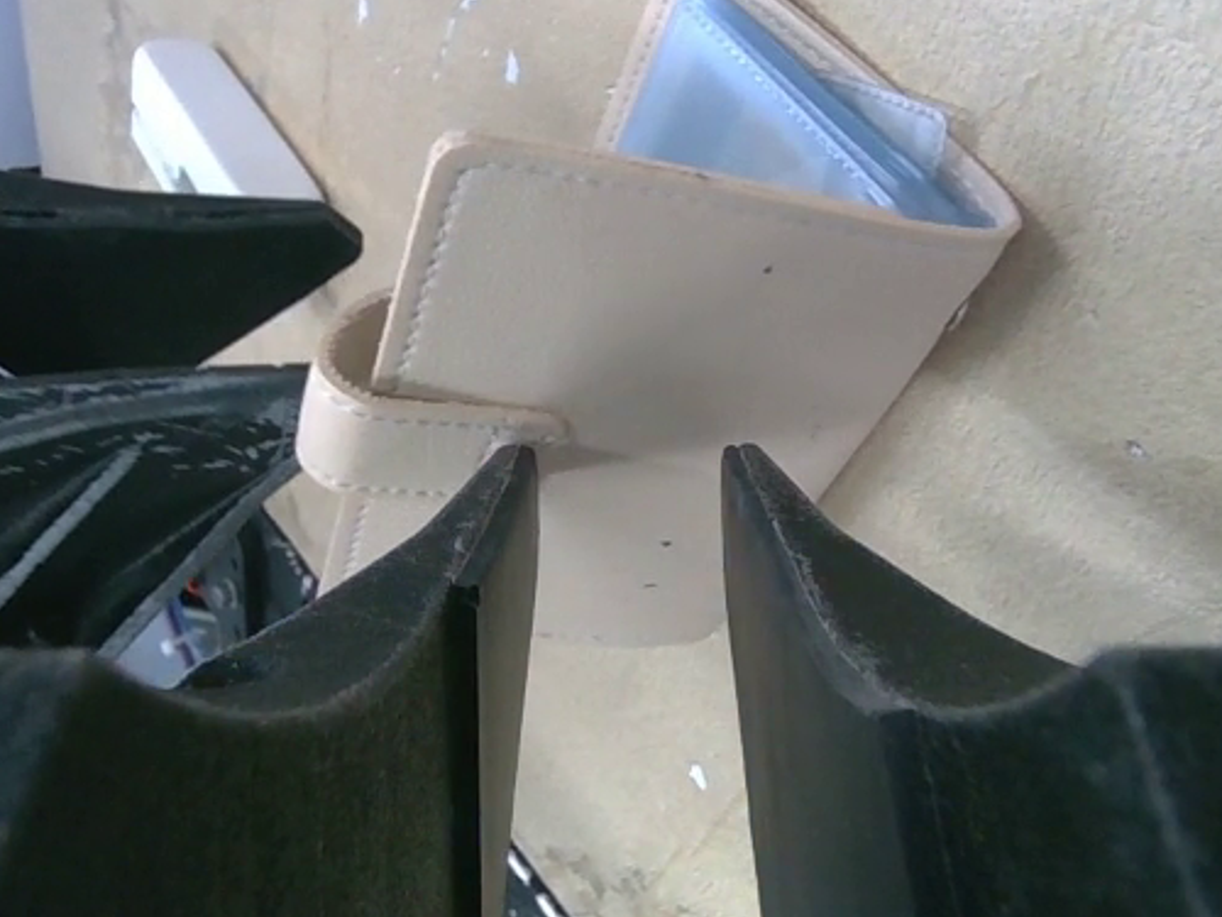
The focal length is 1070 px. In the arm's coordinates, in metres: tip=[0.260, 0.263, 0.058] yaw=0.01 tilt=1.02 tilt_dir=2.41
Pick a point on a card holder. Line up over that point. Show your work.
Card holder: at (651, 311)
Spot straight below the gripper: (643, 458)
Error right in the picture ≈ 0.007 m
Error up in the picture ≈ 0.023 m
Picture right, in the arm's axes = (cos(yaw), sin(yaw)) = (cos(0.01), sin(0.01)) = (1.000, 0.010)
Picture up, in the arm's axes = (-sin(yaw), cos(yaw)) = (-0.010, 1.000)
Move = error right × picture right + error up × picture up = 0.007 × (1.000, 0.010) + 0.023 × (-0.010, 1.000) = (0.007, 0.023) m
New position = tip + move = (0.260, 0.263) + (0.007, 0.023) = (0.267, 0.286) m
Distance to move = √(0.007² + 0.023²) = 0.024 m
Already lined up (within 0.02 m)? 0.024 ≥ 0.02, so no
